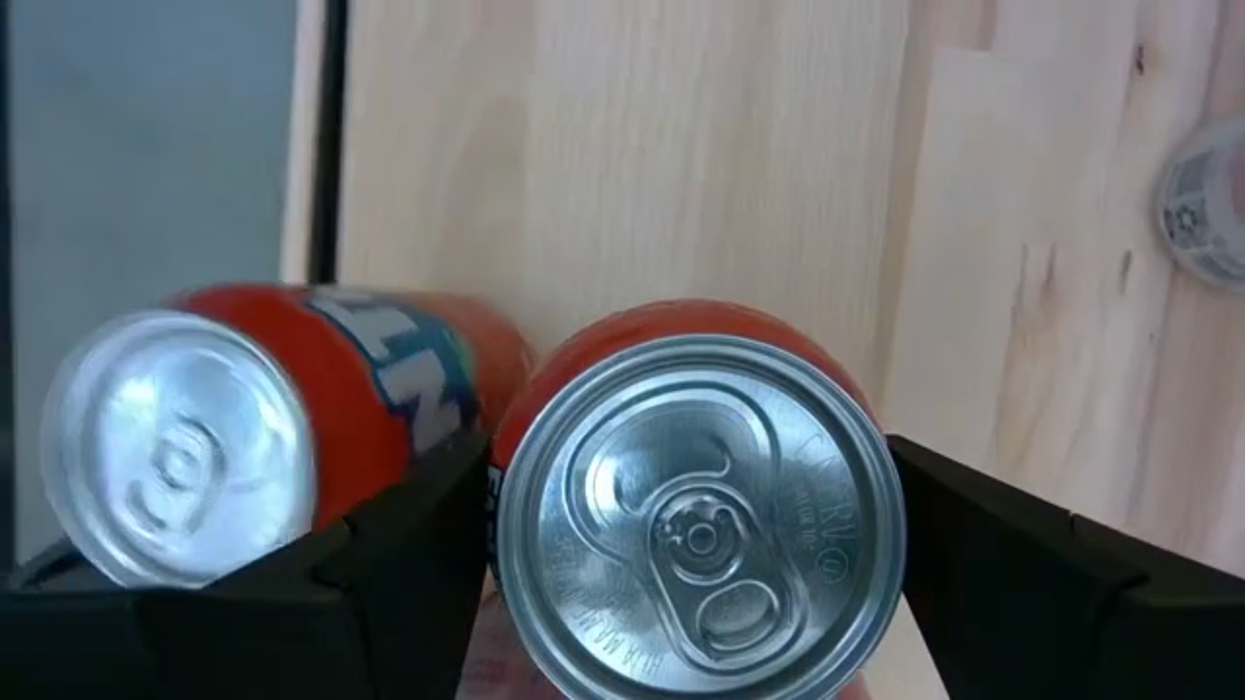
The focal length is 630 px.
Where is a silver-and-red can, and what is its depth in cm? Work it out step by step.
Pixel: (697, 527)
Opposite edges: (495, 499), (901, 499)
Span in the image = 901 - 495 = 406 px
Actual span ~ 5.7 cm
Distance = focal length * actual span / span in the image = 630 * 5.7 / 406 = 8.8 cm
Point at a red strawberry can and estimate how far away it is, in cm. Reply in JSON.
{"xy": [257, 399], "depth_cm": 11.2}
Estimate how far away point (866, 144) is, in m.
0.203
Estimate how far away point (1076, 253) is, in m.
0.235
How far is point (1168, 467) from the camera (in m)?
0.232
